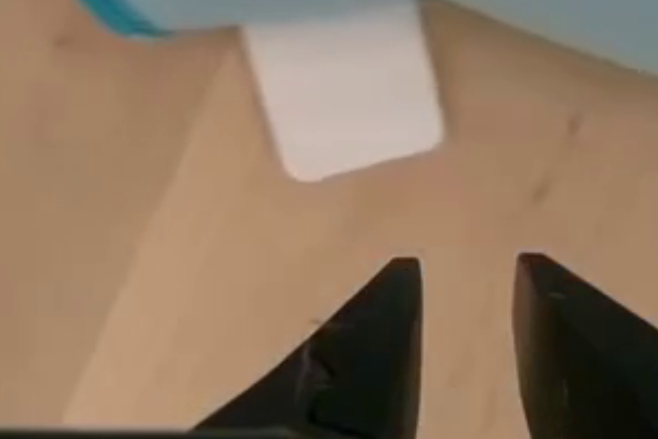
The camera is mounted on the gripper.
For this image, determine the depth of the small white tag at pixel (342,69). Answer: 6.0 inches
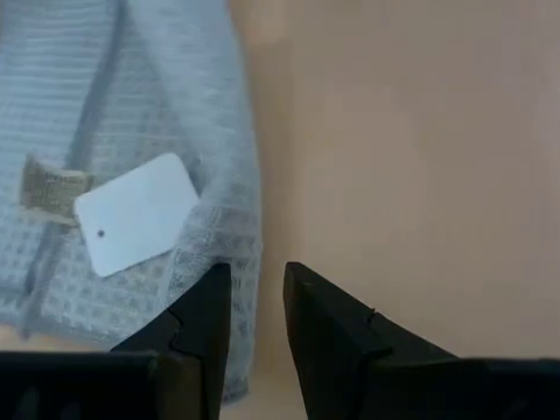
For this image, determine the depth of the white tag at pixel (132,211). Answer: 6.1 inches
